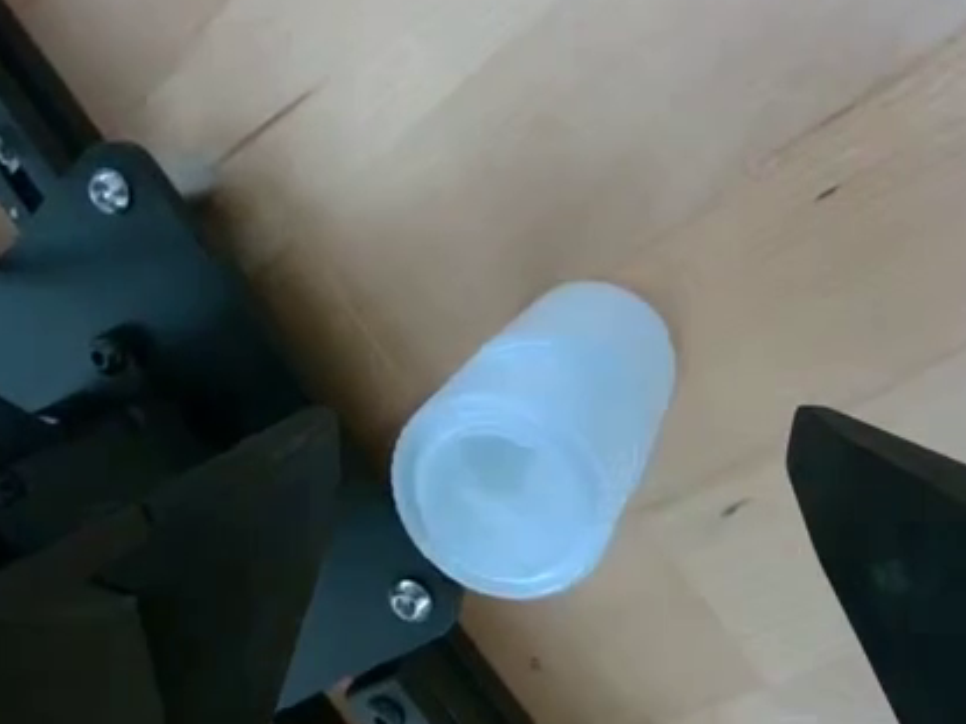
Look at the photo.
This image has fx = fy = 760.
Which way is the frosted white medicine bottle at pixel (527, 469) from the fingertips, left or right, and how far in mm? Count right as positive.
-5
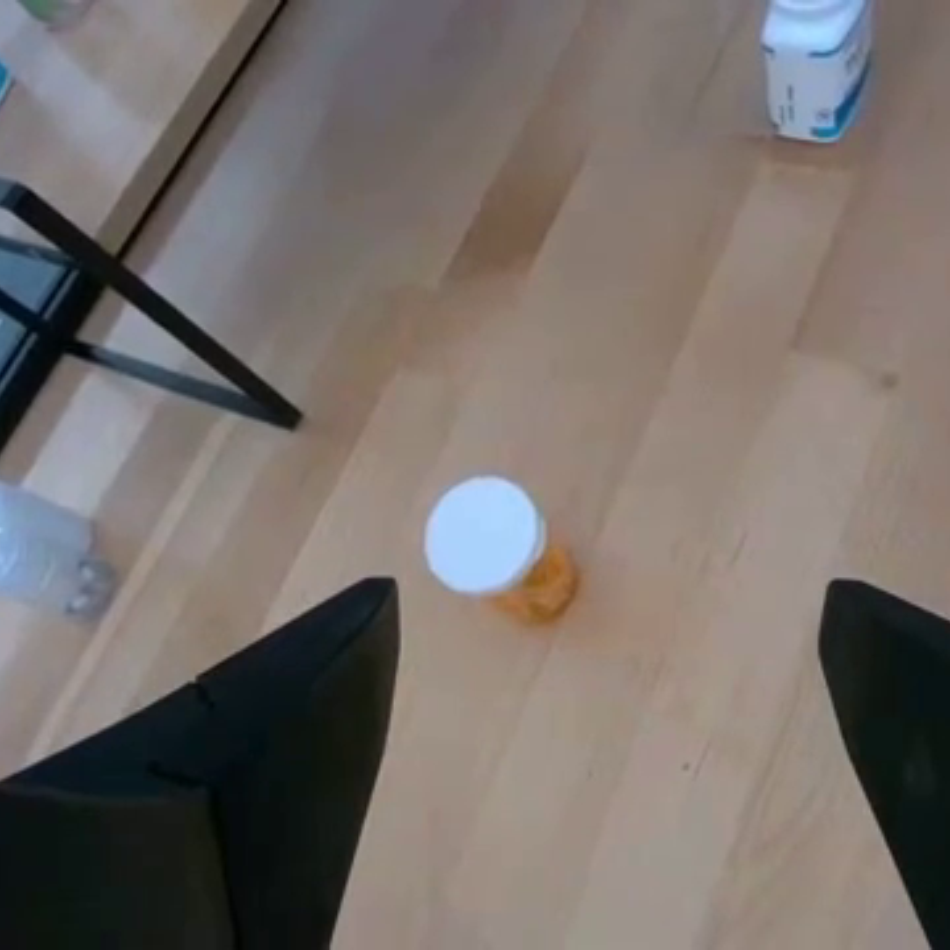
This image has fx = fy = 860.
Which way is the white cap at pixel (494, 550) from the fingertips, left or right, and how far in mm? Use signs: + is right.
-24
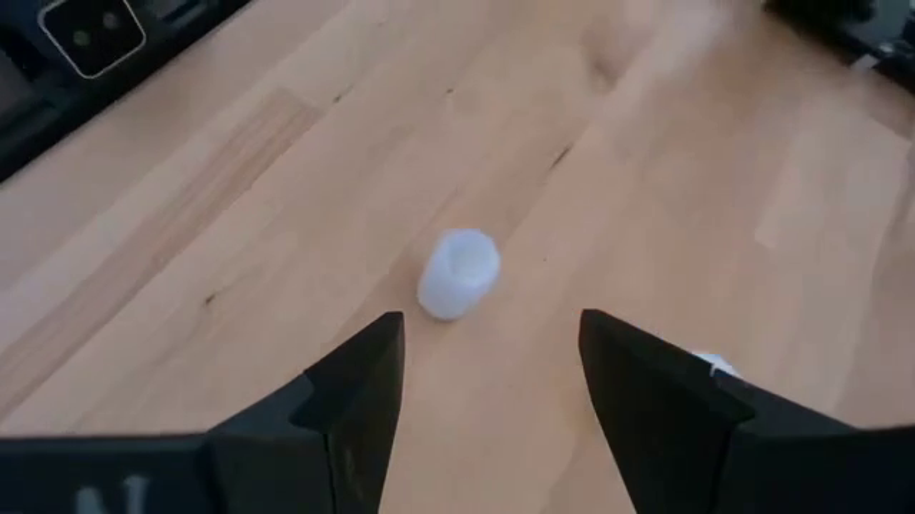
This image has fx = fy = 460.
Which way is the white bottle at pixel (459, 274) from the fingertips, left or right, and how far in mm? Positive means right.
-9
